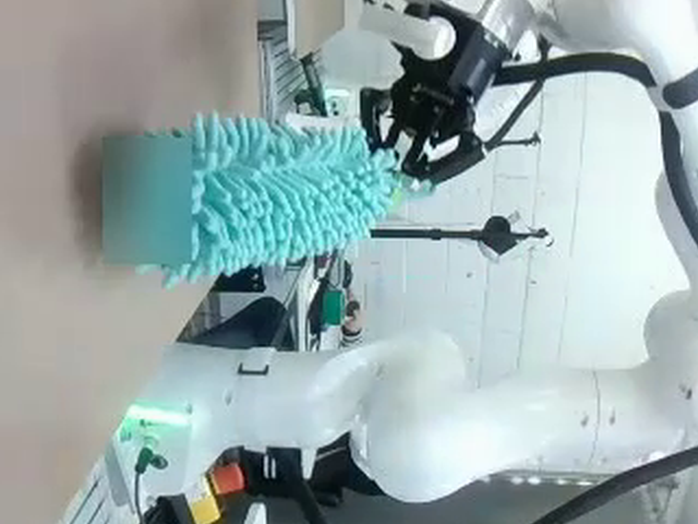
Determine whether the point at column 378, row 116 or the point at column 537, row 330 is closer to the camera.
A) the point at column 378, row 116
B) the point at column 537, row 330
A) the point at column 378, row 116
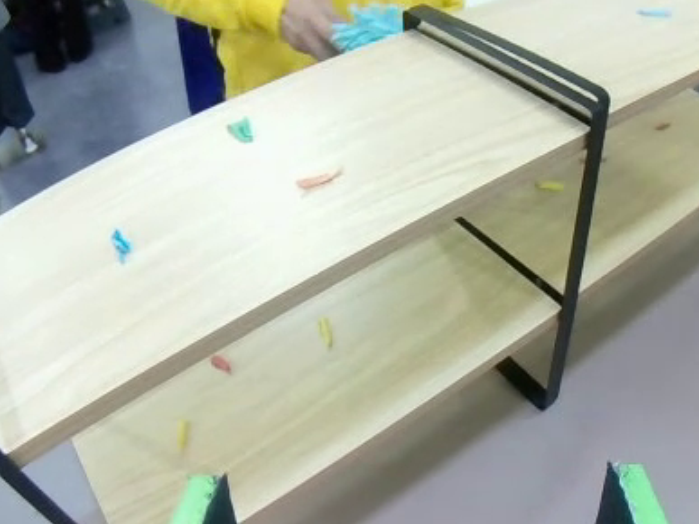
Determine whether the point at column 82, row 275 or the point at column 575, row 396 is closer to the camera.
A) the point at column 82, row 275
B) the point at column 575, row 396
A) the point at column 82, row 275
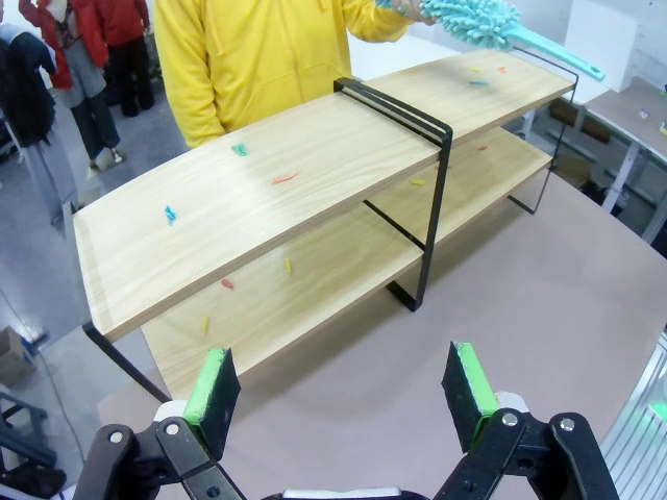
Determine whether the point at column 203, row 232 or the point at column 603, row 139 is closer to the camera.
A) the point at column 603, row 139
B) the point at column 203, row 232
B) the point at column 203, row 232
